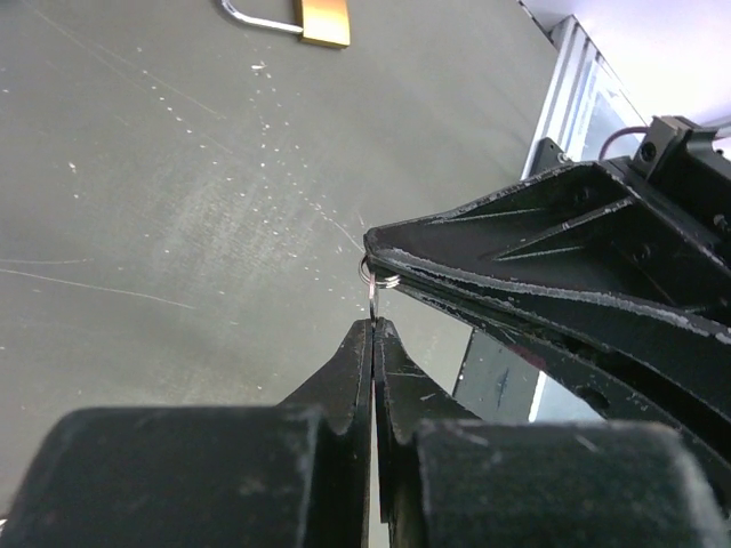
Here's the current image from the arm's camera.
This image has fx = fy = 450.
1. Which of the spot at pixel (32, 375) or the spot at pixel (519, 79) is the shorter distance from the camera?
The spot at pixel (32, 375).
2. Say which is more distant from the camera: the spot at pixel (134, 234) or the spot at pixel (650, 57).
The spot at pixel (650, 57).
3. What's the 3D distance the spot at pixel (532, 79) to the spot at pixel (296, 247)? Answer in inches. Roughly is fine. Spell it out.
Sixteen inches.
